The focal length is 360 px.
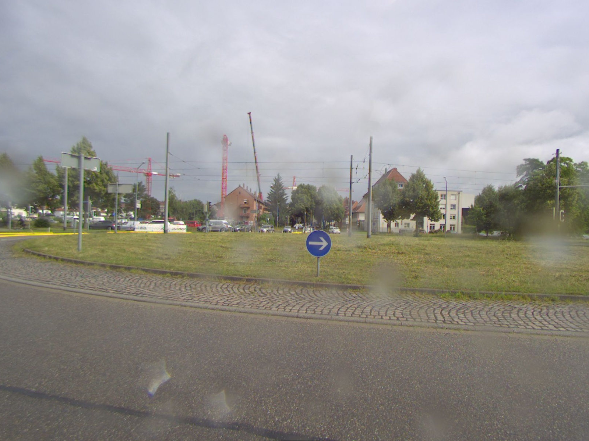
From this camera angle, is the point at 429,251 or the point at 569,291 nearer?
the point at 569,291

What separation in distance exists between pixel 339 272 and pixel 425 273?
1908mm

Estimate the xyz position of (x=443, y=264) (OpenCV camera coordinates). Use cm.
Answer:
(410, 117, 997)

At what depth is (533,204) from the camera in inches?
2093

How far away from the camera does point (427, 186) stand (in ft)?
212

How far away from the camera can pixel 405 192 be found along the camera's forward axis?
64762mm

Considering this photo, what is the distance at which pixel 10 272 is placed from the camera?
8.15 meters

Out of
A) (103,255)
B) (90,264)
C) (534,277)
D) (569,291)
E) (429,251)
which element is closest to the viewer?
(569,291)

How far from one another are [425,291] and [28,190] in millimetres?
75337

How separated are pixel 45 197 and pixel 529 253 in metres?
75.7

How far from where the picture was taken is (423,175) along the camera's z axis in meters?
65.9

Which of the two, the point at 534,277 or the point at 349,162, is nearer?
the point at 534,277

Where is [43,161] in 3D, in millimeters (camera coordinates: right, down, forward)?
(-45104, -10134, 65430)

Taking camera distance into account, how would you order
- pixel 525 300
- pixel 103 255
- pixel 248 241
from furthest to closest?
pixel 248 241 → pixel 103 255 → pixel 525 300

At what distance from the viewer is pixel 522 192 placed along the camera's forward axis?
60.9 metres

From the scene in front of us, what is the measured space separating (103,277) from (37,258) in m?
4.30

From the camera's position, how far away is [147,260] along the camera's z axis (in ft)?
30.9

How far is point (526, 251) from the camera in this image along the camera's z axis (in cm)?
1510

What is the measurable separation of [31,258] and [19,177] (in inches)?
2907

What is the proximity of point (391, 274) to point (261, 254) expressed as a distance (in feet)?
14.9

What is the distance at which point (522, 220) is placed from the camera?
71.8 metres

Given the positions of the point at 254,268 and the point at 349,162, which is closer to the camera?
the point at 254,268

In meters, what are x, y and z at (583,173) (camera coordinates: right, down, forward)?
(44.84, -7.05, 56.02)
